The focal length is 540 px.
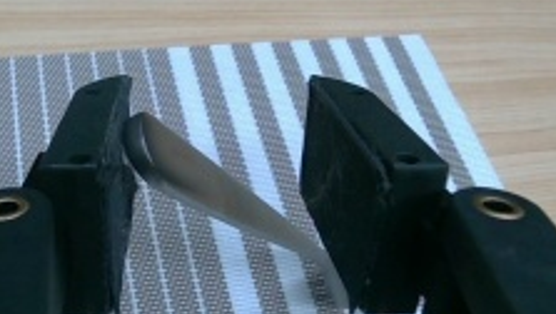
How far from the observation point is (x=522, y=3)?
0.372 m

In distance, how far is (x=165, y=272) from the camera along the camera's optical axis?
21.2 cm

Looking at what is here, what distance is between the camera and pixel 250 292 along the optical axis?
0.219 m

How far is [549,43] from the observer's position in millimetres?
358

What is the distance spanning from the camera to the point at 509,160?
299mm

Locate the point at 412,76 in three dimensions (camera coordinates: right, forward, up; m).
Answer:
(0.071, 0.309, 0.044)

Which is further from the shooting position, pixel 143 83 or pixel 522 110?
pixel 522 110

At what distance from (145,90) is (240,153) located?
0.054 m

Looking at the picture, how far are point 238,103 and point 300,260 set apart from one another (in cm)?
8.1

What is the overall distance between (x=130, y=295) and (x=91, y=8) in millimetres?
149

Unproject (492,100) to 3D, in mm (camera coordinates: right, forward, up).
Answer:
(115, 318, 31)

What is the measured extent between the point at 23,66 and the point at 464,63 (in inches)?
9.44

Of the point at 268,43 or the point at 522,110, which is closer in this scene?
the point at 268,43

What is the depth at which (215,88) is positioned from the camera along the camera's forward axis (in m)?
0.264

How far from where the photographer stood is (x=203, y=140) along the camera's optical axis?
247 mm

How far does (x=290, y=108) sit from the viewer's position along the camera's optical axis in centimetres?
27.2

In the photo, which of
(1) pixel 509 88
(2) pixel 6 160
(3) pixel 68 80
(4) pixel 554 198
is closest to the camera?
(2) pixel 6 160

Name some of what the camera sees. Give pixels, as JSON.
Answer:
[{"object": "fork handle", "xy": [208, 193]}]
